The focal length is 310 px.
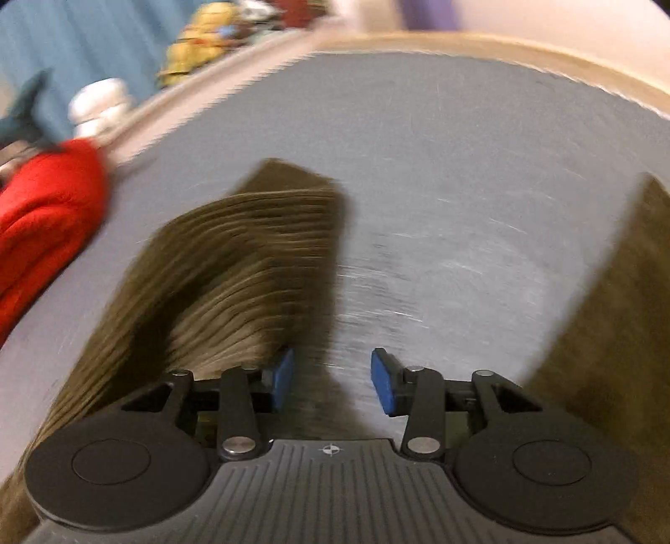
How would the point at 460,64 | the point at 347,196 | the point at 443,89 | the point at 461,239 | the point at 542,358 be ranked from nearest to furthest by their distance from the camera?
the point at 542,358 → the point at 461,239 → the point at 347,196 → the point at 443,89 → the point at 460,64

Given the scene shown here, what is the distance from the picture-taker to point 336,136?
0.396 meters

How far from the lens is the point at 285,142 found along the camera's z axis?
44.5 cm

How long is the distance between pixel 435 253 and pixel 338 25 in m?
1.258

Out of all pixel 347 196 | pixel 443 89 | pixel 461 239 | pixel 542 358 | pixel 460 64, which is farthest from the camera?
pixel 460 64

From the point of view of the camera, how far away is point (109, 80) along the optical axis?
785 mm

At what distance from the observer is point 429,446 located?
2.22 inches

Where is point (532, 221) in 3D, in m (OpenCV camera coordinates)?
(0.151, -0.044, 0.200)

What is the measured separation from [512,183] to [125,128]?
3.838 feet

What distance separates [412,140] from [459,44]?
41.9 cm

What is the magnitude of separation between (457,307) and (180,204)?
0.425 meters

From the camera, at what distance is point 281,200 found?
206 millimetres

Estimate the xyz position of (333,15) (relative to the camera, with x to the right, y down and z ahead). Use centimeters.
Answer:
(0.3, -106.2, 91.9)

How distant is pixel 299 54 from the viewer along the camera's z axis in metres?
0.980

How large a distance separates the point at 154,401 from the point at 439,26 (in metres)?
1.158

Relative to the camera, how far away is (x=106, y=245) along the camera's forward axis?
0.472 m

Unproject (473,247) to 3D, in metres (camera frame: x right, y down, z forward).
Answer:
(0.100, -0.023, 0.205)

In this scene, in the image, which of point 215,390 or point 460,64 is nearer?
point 215,390

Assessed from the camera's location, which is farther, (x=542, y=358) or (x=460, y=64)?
(x=460, y=64)

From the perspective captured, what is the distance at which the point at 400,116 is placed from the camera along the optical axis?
381 millimetres

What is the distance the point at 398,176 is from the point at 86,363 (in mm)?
316

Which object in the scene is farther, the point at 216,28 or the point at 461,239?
the point at 216,28

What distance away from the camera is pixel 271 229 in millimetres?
193
